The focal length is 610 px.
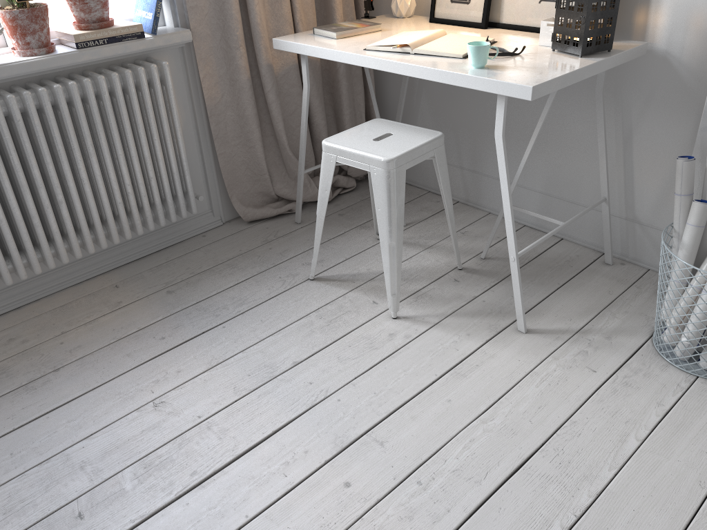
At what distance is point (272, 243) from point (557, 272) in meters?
1.12

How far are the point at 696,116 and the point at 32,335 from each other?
226 cm

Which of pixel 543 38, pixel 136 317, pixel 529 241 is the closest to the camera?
pixel 543 38

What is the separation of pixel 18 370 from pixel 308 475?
3.35 feet

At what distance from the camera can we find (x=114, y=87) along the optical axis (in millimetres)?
2066

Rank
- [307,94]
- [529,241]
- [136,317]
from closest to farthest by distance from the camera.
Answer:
[136,317] < [307,94] < [529,241]

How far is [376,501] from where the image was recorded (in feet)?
4.66

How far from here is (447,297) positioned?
6.98 ft

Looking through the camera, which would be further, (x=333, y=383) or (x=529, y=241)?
(x=529, y=241)

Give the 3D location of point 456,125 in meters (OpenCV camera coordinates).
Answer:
(0.44, -0.59, 2.64)

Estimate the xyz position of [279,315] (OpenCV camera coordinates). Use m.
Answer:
(-0.25, 0.18, 2.08)

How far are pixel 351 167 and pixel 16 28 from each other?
1.42 meters

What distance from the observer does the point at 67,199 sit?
2.16m

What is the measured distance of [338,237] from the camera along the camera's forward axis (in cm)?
253

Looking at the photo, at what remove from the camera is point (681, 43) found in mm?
1870

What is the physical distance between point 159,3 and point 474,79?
3.82 feet

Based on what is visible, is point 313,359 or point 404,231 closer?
point 313,359

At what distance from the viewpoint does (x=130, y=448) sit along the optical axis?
1.59 metres

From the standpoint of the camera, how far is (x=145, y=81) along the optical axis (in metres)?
2.13

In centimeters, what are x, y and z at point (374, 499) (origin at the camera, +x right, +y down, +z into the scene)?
(5, 55, 143)

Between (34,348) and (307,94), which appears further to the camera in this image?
(307,94)

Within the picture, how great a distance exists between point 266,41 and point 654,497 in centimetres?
196

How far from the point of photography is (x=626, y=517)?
1.35 m
